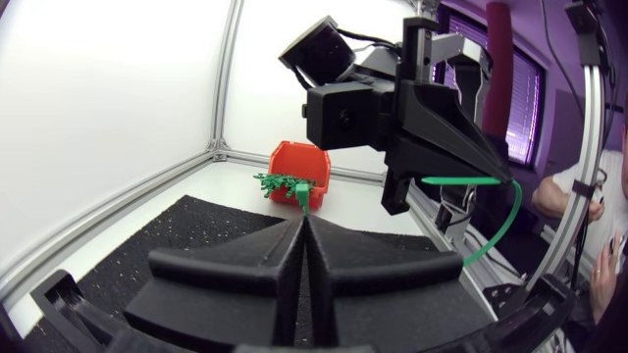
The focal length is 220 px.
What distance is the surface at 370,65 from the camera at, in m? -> Close to 0.194 m.
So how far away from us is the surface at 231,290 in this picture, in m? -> Approximately 0.038 m.
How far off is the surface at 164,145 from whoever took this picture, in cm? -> 53.8 cm or so.
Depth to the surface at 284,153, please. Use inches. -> Somewhere near 27.3 in.
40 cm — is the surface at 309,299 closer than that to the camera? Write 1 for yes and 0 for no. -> 1
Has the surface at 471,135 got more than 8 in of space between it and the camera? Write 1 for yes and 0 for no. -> 0
